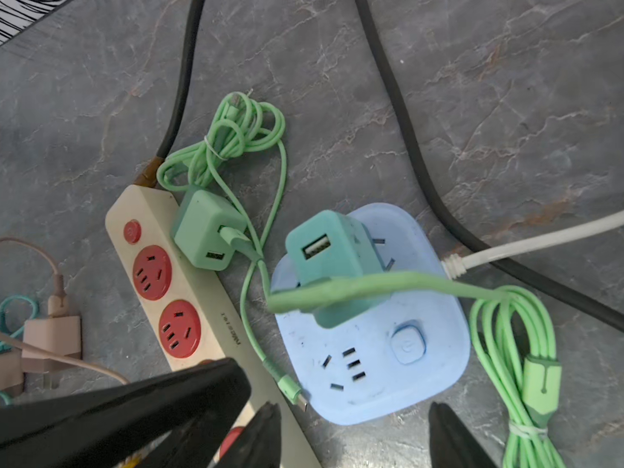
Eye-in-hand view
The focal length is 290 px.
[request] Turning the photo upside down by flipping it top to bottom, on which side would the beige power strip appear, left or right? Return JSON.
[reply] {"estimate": "left"}
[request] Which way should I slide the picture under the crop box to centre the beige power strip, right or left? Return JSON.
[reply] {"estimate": "right"}
